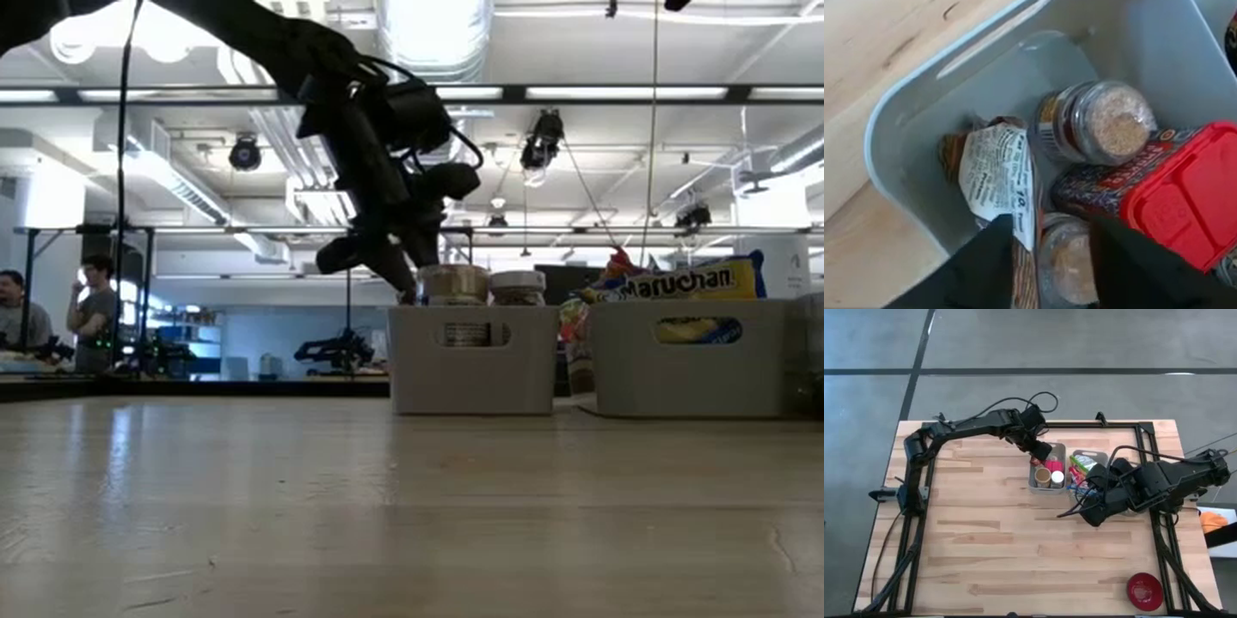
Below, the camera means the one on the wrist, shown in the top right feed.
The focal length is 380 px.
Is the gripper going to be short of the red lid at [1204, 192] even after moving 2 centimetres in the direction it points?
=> Yep.
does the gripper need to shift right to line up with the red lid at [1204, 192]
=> Yep.
